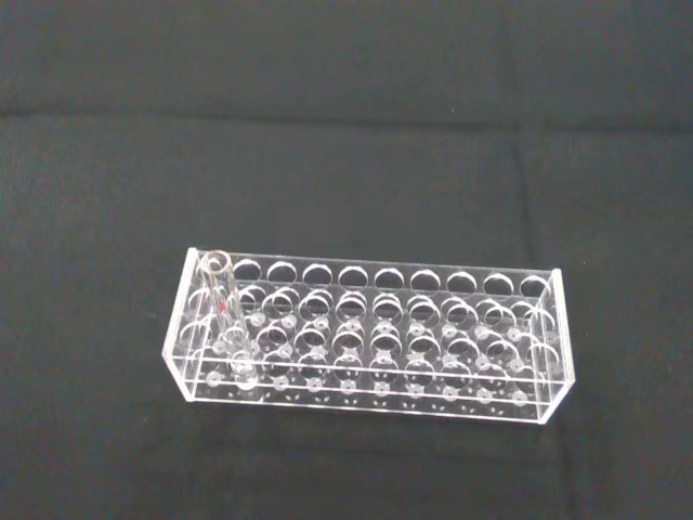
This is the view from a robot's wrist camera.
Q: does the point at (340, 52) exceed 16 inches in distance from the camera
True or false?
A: True
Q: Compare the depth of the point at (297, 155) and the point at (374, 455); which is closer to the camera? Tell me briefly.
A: Should be the point at (374, 455).
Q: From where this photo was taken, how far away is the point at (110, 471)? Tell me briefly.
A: Its depth is about 17.4 inches.
